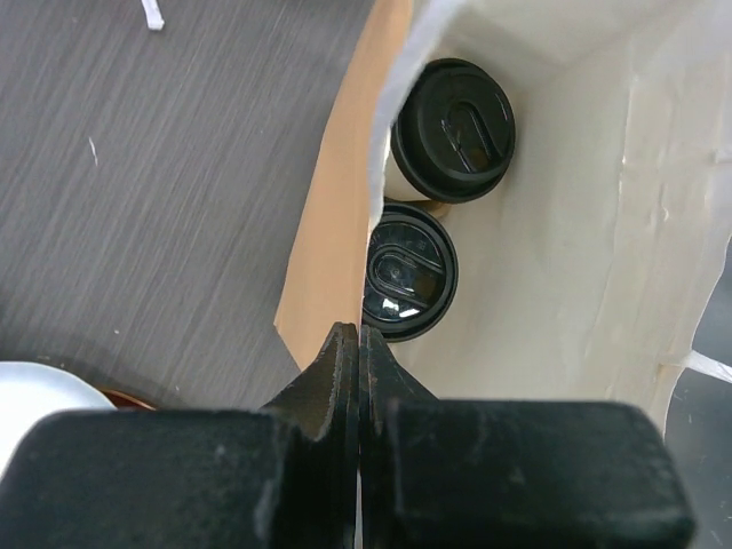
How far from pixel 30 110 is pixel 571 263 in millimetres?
446

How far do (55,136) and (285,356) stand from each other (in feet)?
0.908

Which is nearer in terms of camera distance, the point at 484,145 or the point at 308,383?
the point at 308,383

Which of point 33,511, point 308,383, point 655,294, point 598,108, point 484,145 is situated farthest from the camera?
point 484,145

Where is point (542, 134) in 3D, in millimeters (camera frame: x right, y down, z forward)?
(91, -74, 232)

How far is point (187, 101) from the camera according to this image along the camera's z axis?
0.392m

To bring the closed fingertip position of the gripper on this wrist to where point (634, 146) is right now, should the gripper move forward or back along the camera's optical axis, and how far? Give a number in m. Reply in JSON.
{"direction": "forward", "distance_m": 0.027}

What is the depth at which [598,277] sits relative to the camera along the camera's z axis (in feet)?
0.594

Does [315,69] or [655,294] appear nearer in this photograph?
[655,294]

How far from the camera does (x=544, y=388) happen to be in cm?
19.3

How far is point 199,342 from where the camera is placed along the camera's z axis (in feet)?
1.310

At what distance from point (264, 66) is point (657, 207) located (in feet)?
1.127

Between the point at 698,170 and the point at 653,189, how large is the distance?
15 millimetres

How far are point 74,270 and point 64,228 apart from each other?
38 millimetres

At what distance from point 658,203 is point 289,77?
1.075 ft

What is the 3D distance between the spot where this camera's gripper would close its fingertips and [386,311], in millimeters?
117

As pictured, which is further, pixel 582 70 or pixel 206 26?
pixel 206 26

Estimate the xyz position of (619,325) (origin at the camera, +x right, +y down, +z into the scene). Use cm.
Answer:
(9.5, 1.8, 16.9)

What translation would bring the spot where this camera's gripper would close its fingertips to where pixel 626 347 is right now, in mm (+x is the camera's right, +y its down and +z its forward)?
(99, 8, 15)

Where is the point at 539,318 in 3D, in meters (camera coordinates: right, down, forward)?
(0.080, 0.019, 0.207)

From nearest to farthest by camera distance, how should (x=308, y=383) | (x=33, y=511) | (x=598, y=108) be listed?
(x=33, y=511) < (x=308, y=383) < (x=598, y=108)

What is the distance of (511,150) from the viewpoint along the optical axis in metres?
0.257

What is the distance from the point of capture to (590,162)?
19.6cm

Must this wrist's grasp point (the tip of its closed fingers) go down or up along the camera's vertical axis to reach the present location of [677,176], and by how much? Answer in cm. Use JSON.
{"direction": "up", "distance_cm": 5.4}

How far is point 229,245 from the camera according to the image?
15.67 inches

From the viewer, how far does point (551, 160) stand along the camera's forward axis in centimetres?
22.2

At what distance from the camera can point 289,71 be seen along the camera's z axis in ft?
1.301
